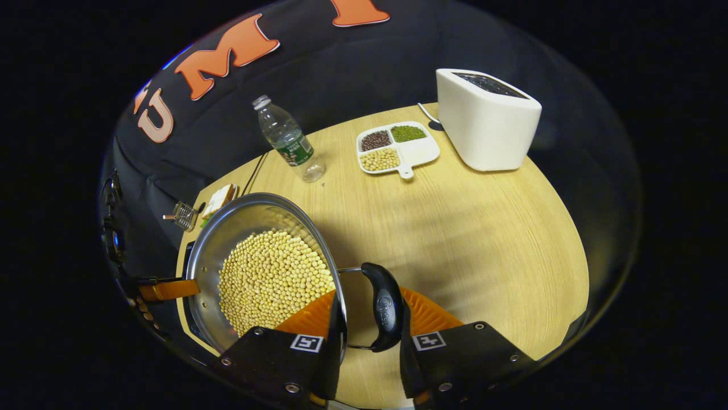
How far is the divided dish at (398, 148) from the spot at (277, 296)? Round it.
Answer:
roughly 33 centimeters
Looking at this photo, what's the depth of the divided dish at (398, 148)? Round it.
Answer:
Close to 32 centimeters.
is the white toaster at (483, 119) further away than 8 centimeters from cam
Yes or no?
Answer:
Yes
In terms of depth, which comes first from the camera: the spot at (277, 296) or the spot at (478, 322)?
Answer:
Closer: the spot at (478, 322)
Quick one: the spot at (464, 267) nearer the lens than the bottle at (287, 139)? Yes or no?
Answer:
Yes
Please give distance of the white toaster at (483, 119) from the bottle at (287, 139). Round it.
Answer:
Somewhere around 30 centimeters.
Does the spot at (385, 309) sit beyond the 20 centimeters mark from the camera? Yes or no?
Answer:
No
